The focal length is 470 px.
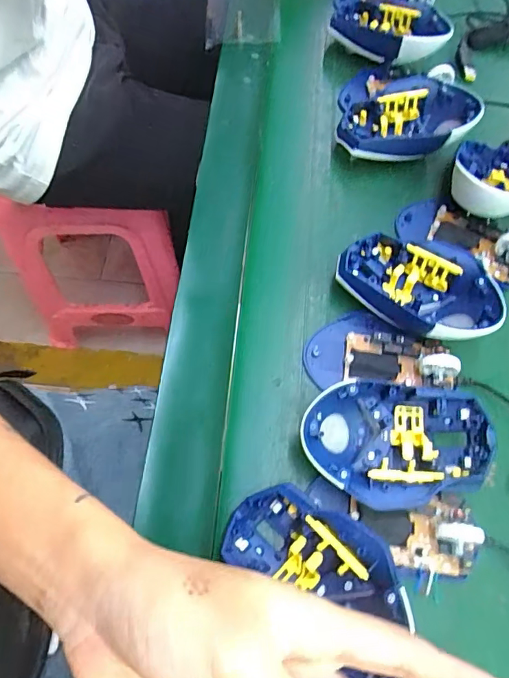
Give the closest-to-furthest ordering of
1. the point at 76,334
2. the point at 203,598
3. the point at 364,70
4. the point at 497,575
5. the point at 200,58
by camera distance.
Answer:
the point at 203,598, the point at 497,575, the point at 364,70, the point at 200,58, the point at 76,334

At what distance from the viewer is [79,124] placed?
0.638m

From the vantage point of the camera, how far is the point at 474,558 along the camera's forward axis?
294mm

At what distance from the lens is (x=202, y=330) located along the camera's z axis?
0.354 meters

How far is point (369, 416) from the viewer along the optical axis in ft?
1.036

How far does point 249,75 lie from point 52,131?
0.310 m

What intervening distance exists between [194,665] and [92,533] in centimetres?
6.7

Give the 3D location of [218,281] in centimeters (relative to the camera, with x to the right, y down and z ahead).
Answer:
(-2.9, -4.6, 37.3)

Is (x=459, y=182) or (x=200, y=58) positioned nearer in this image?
(x=459, y=182)

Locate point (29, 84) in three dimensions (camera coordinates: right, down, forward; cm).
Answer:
(-28.4, -32.1, 58.7)

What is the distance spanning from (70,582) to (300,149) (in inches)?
15.17

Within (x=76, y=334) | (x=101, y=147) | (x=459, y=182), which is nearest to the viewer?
(x=459, y=182)

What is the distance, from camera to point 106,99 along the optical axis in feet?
2.104

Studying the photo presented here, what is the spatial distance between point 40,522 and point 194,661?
9.4cm

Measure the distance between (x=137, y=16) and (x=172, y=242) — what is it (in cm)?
39.5

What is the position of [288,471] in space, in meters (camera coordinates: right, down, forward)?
(0.023, 0.091, 0.319)

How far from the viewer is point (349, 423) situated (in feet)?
1.044

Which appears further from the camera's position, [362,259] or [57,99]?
[57,99]

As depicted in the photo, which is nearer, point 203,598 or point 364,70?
point 203,598

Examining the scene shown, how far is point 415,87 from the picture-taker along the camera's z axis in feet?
1.376

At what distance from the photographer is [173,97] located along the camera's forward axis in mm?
661

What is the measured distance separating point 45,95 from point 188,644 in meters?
0.654

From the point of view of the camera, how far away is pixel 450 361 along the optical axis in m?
0.317
